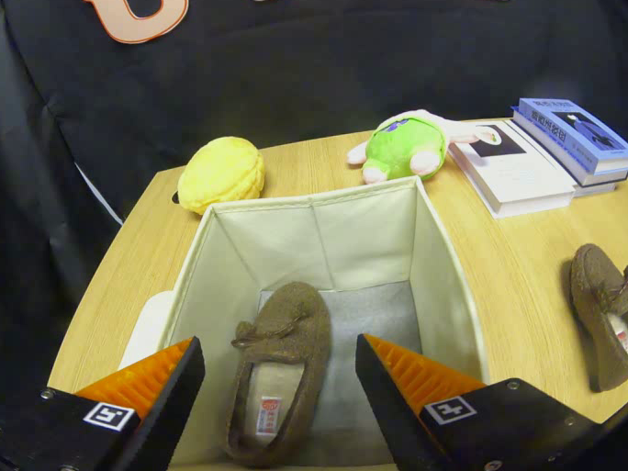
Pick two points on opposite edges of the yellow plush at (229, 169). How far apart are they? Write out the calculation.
True span ≈ 15.2 cm
Endpoints: (177, 186), (263, 159)
Span in the image = √((263 − 177)² + (186 − 159)²) = 90 px
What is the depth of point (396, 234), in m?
0.259
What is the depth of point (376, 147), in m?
0.433
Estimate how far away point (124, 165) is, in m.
0.849
